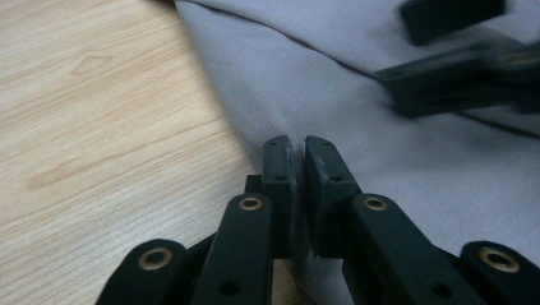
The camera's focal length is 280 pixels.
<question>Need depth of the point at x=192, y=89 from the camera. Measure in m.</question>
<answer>Around 0.140 metres.</answer>
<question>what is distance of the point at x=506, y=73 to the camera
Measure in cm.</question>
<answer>It's 7.5 centimetres away.</answer>
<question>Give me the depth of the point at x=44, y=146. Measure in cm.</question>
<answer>About 12.5 centimetres.</answer>
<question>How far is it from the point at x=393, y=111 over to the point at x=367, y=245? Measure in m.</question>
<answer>About 0.075 metres apart.</answer>
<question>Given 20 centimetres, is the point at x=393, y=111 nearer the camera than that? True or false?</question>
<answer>True</answer>
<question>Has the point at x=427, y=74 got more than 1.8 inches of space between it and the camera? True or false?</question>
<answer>True</answer>
